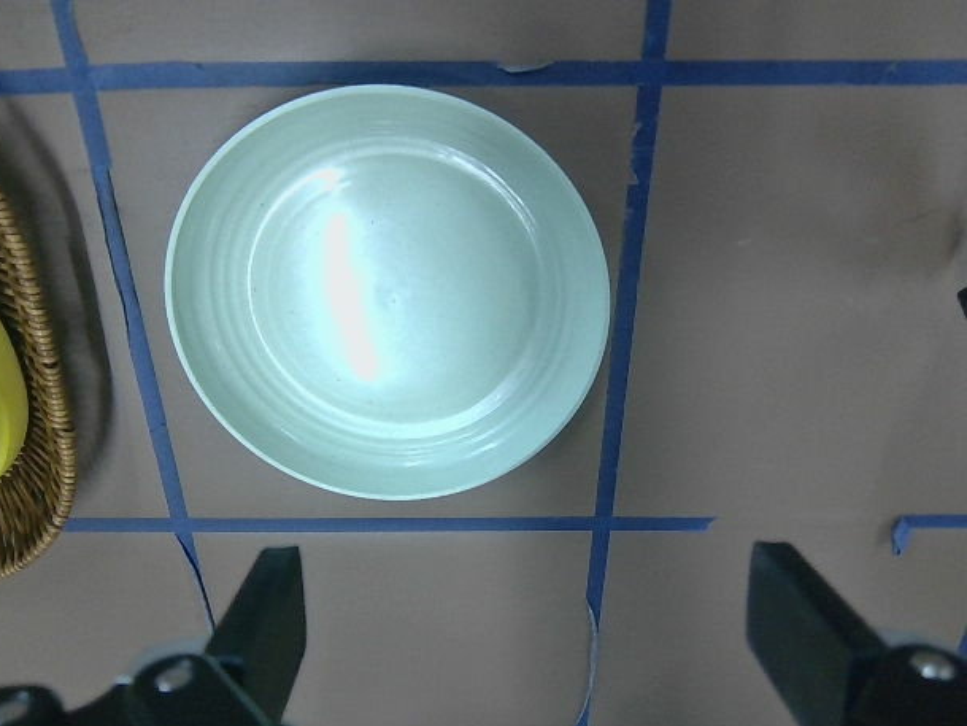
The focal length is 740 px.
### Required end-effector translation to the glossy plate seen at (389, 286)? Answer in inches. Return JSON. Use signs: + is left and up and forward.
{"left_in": 2.1, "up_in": 1.7, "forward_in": 7.7}

